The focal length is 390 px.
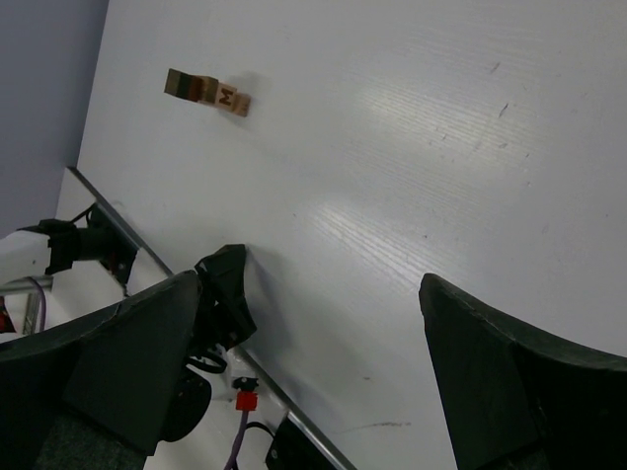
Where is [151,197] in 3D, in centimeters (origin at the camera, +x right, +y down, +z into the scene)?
(-27.8, -6.4, 67.1)

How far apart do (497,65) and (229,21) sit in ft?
1.252

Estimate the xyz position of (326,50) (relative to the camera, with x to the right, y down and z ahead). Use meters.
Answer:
(0.014, -0.203, 0.425)

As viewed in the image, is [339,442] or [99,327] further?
[339,442]

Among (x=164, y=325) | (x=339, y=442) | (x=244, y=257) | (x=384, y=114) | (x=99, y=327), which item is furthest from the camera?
(x=244, y=257)

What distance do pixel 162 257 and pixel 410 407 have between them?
46.2cm

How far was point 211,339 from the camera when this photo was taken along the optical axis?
42.2cm

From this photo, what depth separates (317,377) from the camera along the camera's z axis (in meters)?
0.432

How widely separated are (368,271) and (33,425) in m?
0.339

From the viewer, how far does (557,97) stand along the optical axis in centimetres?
28.3

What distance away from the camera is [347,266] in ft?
1.333

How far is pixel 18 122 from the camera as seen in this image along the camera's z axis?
2.687 ft

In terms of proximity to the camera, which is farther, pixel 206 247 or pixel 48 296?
pixel 48 296

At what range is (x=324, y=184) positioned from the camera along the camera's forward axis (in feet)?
1.397

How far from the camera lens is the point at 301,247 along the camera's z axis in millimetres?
448

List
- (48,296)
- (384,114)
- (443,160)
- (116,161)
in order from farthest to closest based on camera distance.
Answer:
(48,296), (116,161), (384,114), (443,160)

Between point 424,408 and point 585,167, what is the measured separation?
9.47 inches

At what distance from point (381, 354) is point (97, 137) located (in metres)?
0.755

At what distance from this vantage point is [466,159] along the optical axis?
1.071ft

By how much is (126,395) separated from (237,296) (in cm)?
35.5

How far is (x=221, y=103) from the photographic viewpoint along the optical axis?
0.491m

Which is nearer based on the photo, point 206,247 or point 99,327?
point 99,327

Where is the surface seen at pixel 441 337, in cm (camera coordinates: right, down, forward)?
(4.1, 3.2, 12.2)
